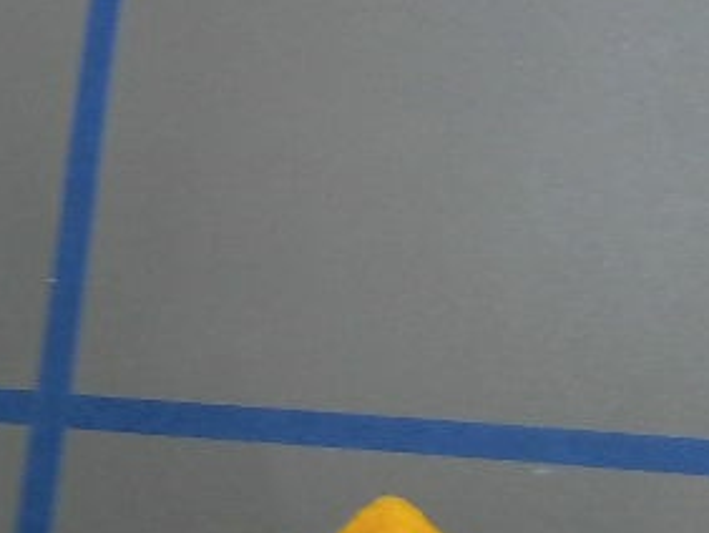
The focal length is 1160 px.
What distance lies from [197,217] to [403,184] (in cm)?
6.1

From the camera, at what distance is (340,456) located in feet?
1.021

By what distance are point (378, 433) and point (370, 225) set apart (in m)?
0.063

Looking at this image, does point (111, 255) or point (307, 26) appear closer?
point (111, 255)

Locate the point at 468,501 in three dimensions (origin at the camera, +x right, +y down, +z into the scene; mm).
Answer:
(30, 62, 306)

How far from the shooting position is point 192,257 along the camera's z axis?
337 millimetres

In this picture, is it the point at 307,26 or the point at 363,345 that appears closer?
the point at 363,345

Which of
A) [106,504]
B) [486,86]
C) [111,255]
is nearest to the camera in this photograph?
[106,504]

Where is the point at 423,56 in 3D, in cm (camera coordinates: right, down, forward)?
(2.1, -6.3, 36.3)

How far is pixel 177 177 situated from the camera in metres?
0.348

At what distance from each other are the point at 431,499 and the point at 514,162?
0.343ft

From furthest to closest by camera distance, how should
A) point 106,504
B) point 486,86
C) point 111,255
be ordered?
point 486,86, point 111,255, point 106,504

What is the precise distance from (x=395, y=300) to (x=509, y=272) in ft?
0.108

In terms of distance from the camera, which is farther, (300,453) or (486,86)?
(486,86)

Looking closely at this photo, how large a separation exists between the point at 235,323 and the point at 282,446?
0.039 m

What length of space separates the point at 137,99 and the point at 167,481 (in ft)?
0.397

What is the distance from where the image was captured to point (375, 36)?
0.367 m

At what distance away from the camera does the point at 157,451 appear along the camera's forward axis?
12.30 inches

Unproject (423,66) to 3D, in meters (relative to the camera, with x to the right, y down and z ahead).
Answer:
(0.021, -0.060, 0.362)

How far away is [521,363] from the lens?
0.322 metres

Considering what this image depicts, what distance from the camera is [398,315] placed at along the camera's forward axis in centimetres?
32.9

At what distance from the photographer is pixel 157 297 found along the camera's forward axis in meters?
0.332

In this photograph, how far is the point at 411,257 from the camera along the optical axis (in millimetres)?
336
